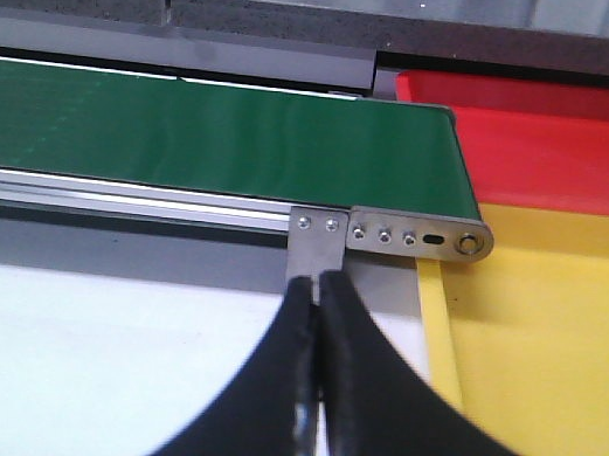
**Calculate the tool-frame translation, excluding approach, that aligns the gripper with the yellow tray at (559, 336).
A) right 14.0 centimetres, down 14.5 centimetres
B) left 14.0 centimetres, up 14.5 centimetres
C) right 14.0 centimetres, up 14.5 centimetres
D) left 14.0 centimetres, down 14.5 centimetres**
A) right 14.0 centimetres, down 14.5 centimetres

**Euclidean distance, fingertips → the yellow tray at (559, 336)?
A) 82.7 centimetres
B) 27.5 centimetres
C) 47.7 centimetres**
B) 27.5 centimetres

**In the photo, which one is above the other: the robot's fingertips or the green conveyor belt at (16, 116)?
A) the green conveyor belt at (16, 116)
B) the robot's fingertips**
A) the green conveyor belt at (16, 116)

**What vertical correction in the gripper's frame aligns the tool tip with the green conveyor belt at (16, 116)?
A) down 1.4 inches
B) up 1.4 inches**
A) down 1.4 inches

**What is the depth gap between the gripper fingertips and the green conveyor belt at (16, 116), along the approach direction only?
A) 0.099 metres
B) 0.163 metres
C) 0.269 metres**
C) 0.269 metres

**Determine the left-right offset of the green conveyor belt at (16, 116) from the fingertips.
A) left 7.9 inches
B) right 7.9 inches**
A) left 7.9 inches

